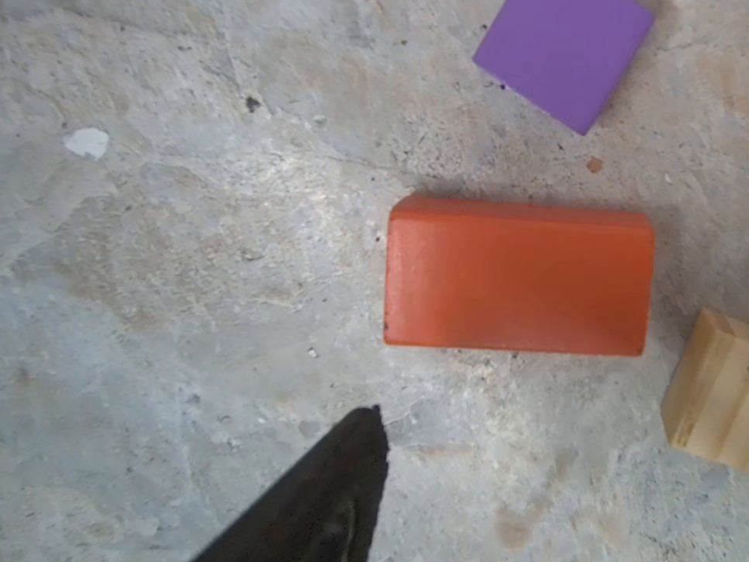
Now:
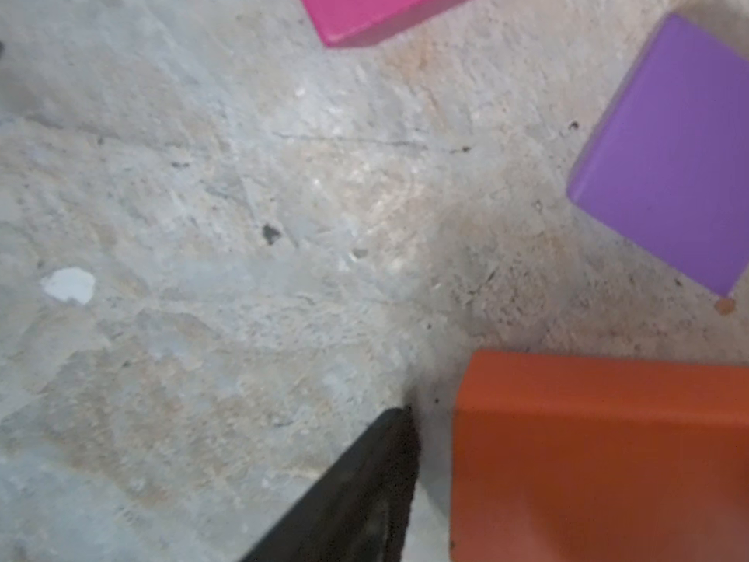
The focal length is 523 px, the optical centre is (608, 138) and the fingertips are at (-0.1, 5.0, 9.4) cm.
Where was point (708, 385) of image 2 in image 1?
[577, 213]
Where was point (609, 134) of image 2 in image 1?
[501, 18]
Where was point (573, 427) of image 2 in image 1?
[475, 229]
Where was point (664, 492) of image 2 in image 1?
[541, 279]
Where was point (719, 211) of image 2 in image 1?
[576, 72]
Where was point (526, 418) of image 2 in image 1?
[441, 222]
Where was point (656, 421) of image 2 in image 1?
[535, 225]
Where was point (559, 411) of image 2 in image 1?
[466, 218]
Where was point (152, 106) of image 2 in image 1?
[165, 3]
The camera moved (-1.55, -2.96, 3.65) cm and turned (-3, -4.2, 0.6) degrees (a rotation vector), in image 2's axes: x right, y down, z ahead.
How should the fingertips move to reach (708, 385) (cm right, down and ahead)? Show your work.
Match in image 1: (577, 213)
Lens distortion: small
Without the rotation = (577, 213) rotated by (3, 4.2, -0.6) degrees = (616, 185)
Shift in y = 185 - 385 = -200 px
Pixels from centre = 185 - 138 = 47 px
Depth = (focal length * move down - pixels from centre * move ahead) / shift = (523 * (-2.96) - 47 * 3.65) / (-200) = (-1548.08 - 171.55) / (-200) = -1719.63 / (-200) = 8.6 cm
Right of the camera: about 1.6 cm
Down from the camera: about 3.8 cm
Offset = (right, down, depth) - fingertips = (1.6, 3.8, 8.6) - (-0.1, 5.0, 9.4) = (1.7, -1.2, -0.8) cm
Would the fingertips close on that exact spot? maybe
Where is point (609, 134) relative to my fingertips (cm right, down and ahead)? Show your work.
Match in image 1: (501, 18)
Lens distortion: small
Without the rotation = (501, 18) rotated by (3, 4.2, -0.6) degrees = (538, -9)
Shift in y = -9 - 134 = -143 px
Pixels from centre = -9 - 138 = -147 px
Depth = (focal length * move down - pixels from centre * move ahead) / shift = (523 * (-2.96) - (-147) * 3.65) / (-143) = (-1548.08 - (-536.55)) / (-143) = -1011.53 / (-143) = 7.1 cm
Right of the camera = (x - centre x) * depth / focal length = (609 - 608) * 7.1 / 523 = 0.0 cm
Down from the camera = (y - centre y) * depth / focal length = (134 - 138) * 7.1 / 523 = -0.1 cm
Offset = (right, down, depth) - fingertips = (0.0, -0.1, 7.1) - (-0.1, 5.0, 9.4) = (0.1, -5.1, -2.3) cm
Would the fingertips close on that exact spot? no
